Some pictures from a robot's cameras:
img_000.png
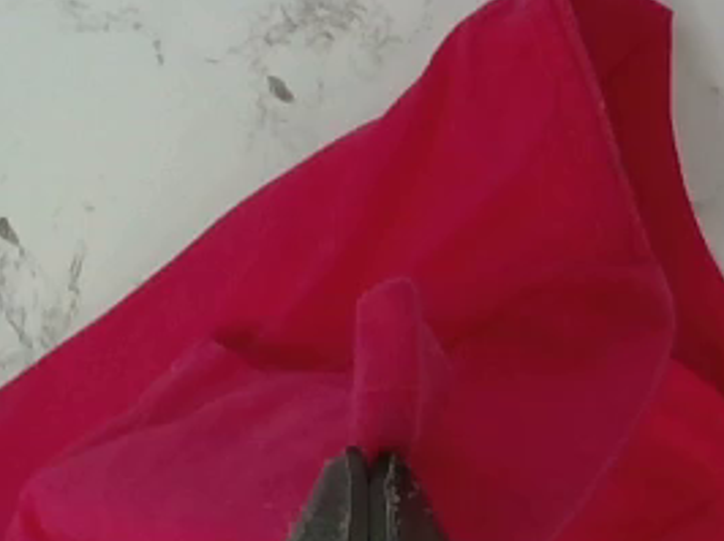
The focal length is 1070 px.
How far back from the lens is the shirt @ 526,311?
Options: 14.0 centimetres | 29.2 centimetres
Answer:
29.2 centimetres
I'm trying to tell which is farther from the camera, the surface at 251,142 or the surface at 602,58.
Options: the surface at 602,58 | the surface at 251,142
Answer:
the surface at 251,142
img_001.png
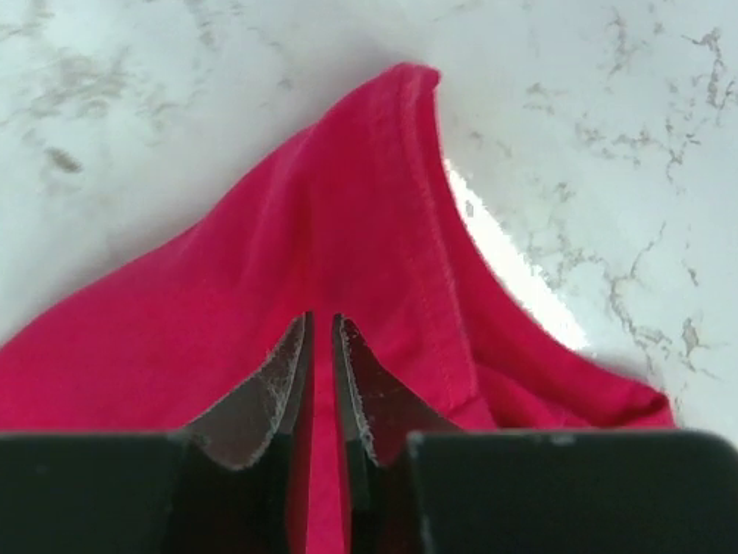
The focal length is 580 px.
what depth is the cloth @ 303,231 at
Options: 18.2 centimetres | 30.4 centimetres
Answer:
18.2 centimetres
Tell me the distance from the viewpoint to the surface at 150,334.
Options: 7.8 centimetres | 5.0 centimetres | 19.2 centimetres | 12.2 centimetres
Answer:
19.2 centimetres
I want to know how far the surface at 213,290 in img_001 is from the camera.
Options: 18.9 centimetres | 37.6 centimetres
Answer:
18.9 centimetres
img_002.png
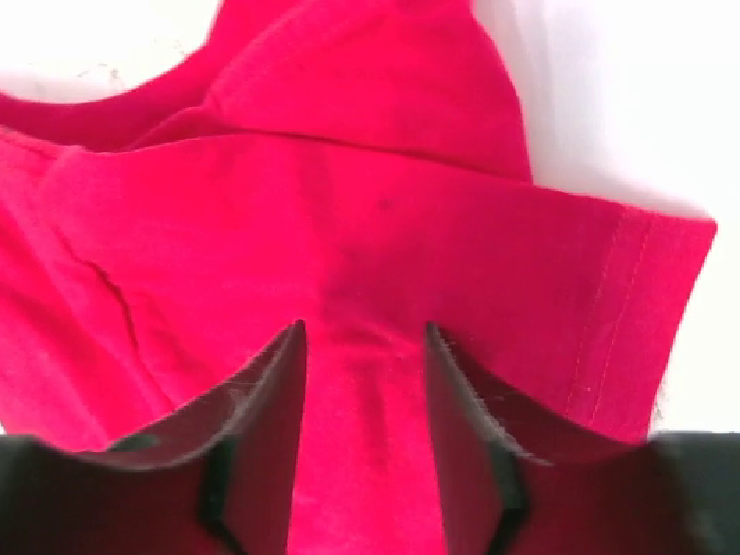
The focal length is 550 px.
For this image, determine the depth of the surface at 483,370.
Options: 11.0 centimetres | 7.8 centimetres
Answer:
11.0 centimetres
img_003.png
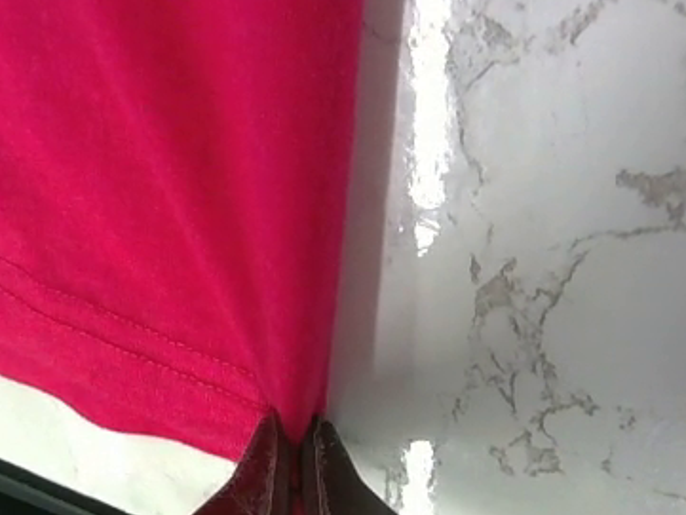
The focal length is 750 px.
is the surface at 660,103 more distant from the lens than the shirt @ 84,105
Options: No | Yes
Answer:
No
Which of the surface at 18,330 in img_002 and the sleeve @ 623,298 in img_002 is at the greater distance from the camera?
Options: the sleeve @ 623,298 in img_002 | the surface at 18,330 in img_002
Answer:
the surface at 18,330 in img_002
